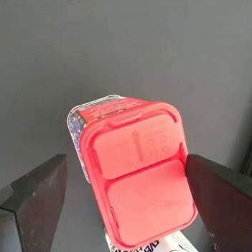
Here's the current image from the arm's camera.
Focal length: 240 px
### Which side of the fingers is the pink box located at (135, 169) on, and how far over (centimetres)?
right by 0.4 cm

### Say the depth of the pink box located at (135, 169). Measure in centimetres.
approximately 10.4 cm

